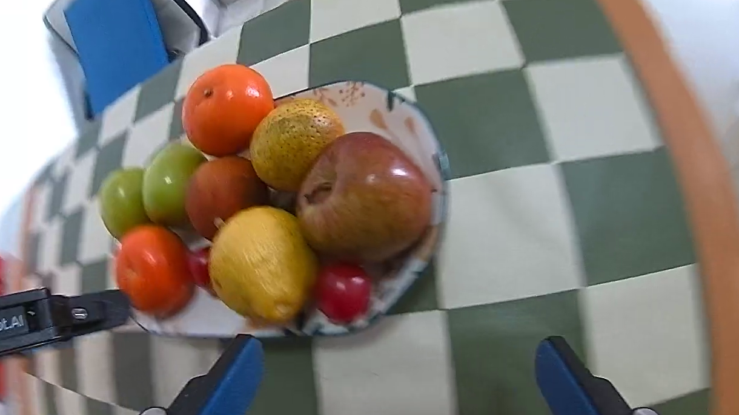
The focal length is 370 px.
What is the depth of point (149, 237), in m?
0.20
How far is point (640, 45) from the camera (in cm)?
19.4
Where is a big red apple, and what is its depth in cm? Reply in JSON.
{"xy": [364, 195], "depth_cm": 14.7}
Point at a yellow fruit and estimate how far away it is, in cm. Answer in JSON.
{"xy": [262, 262], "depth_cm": 15.3}
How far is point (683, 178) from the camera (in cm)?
17.1
